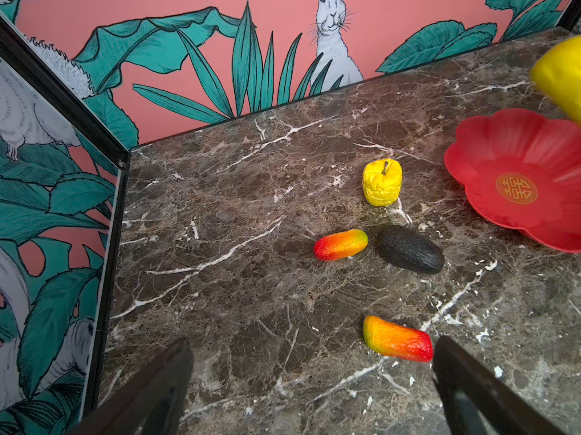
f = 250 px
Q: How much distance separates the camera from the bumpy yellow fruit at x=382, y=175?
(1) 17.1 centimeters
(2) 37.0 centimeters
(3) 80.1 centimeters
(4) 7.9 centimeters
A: 2
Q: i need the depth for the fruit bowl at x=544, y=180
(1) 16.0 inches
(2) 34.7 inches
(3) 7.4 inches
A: 1
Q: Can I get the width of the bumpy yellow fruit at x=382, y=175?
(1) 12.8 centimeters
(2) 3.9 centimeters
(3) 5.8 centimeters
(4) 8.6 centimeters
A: 3
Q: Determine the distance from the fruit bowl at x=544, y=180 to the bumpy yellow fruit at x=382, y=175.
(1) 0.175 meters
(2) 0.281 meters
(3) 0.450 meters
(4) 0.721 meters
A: 2
